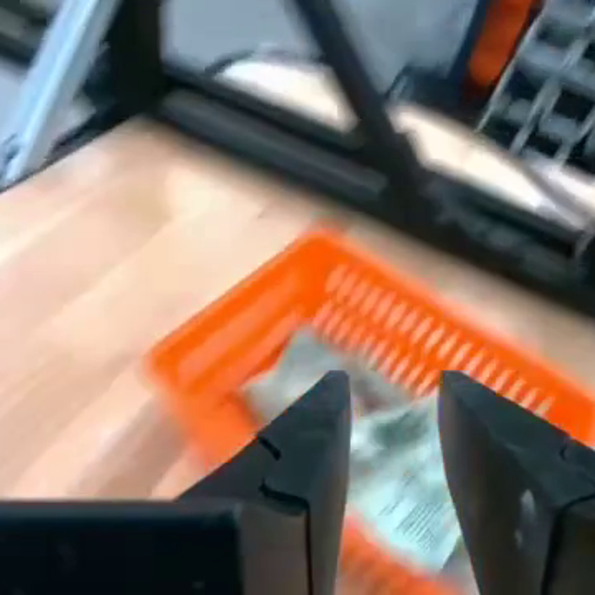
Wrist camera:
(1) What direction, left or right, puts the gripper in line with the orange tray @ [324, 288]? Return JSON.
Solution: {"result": "left"}
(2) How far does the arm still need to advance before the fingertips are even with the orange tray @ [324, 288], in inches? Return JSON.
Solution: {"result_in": 5.9}
